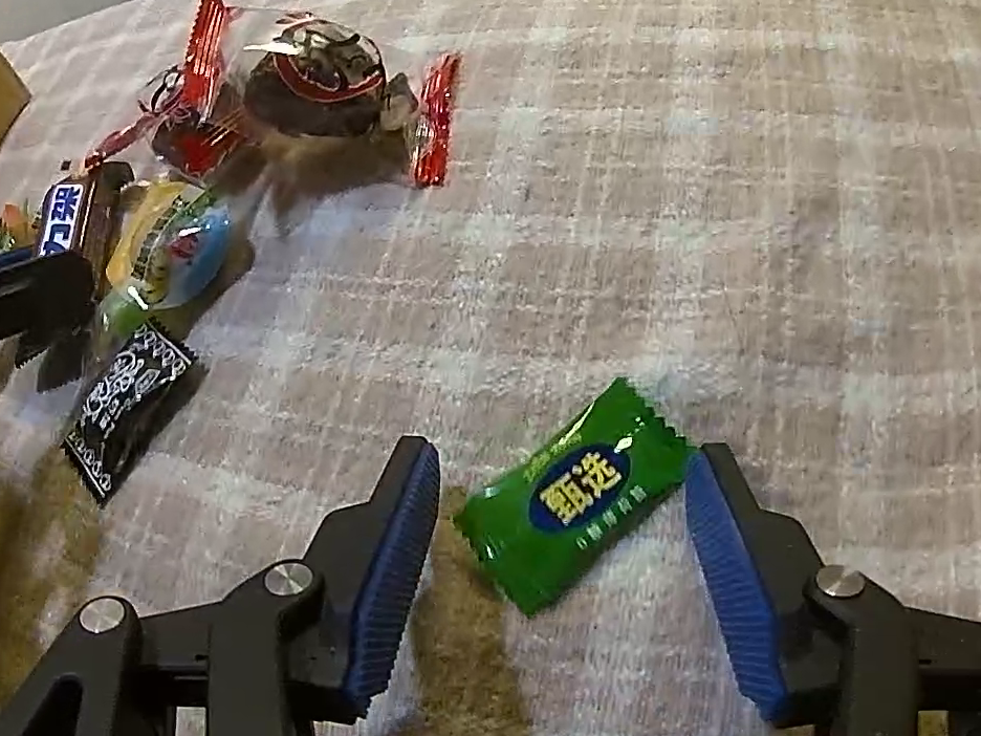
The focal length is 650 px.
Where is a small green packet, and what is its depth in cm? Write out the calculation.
Position in the image: (541, 522)
Endpoints: (487, 573), (656, 413)
Span in pixels = √((656 − 487)² + (573 − 413)²) = 233 px
True span ≈ 4.5 cm
Distance from the camera = focal length × true span ÷ span in pixels = 650 × 4.5 ÷ 233 = 12.6 cm
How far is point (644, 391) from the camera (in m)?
0.134
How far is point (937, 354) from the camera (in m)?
0.126
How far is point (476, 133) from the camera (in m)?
0.182
